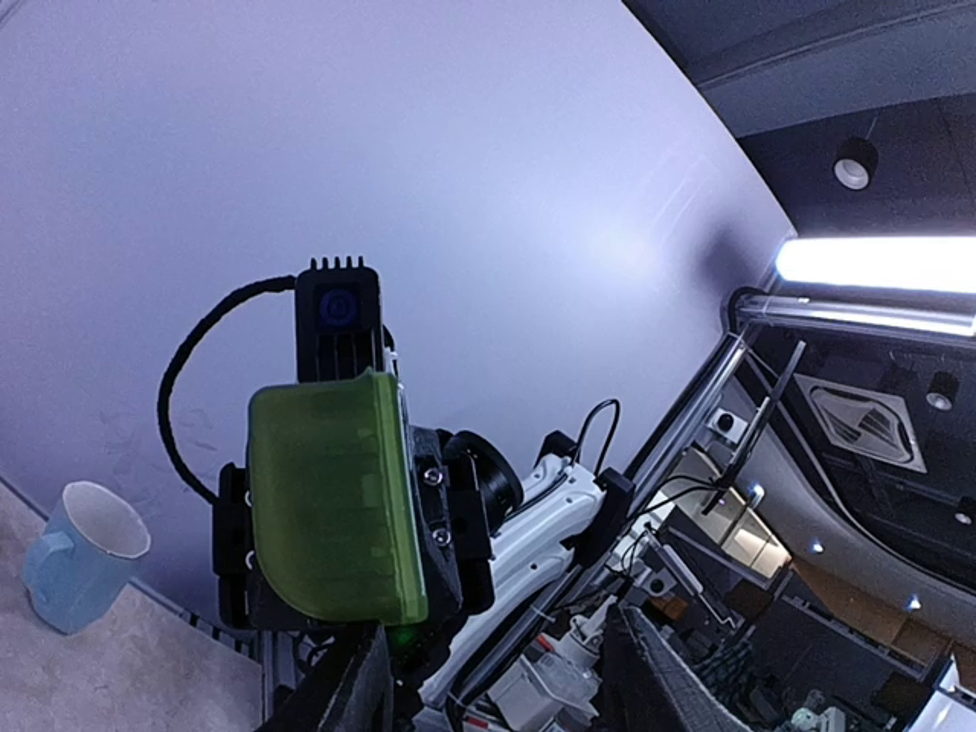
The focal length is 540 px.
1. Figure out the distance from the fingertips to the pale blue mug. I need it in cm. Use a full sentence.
The separation between the fingertips and the pale blue mug measures 35.6 centimeters.
